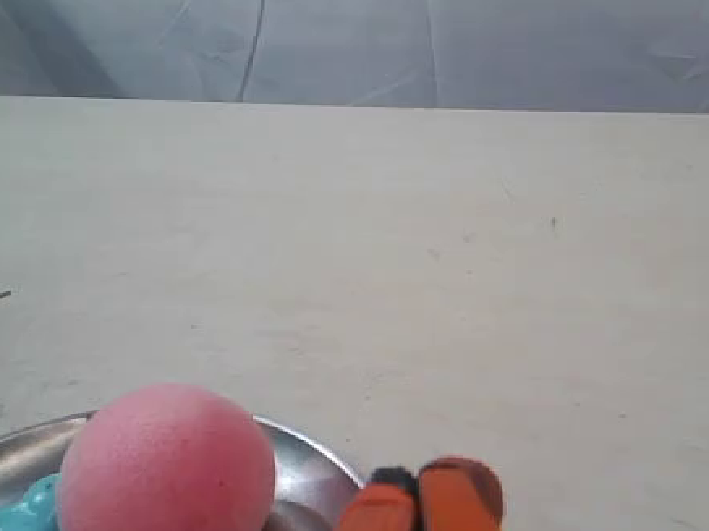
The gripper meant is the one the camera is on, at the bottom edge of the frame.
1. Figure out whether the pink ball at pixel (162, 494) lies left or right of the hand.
left
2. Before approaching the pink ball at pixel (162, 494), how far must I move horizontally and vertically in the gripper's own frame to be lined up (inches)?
left by 3.4 in, then down by 3.2 in
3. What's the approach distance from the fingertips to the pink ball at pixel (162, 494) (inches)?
~5.2 in
